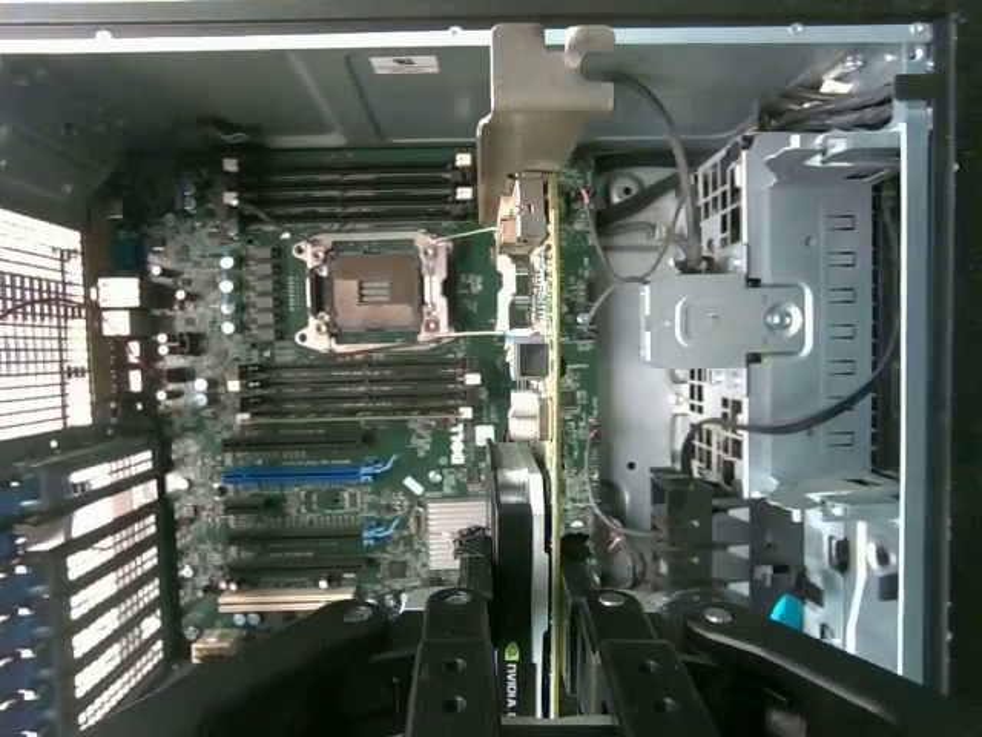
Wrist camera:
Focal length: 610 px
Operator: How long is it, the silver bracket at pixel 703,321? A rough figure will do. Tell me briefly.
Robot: close to 87 millimeters
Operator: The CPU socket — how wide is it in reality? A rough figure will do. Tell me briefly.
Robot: 87 millimeters, roughly.
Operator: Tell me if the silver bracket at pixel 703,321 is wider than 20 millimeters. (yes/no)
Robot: Yes.
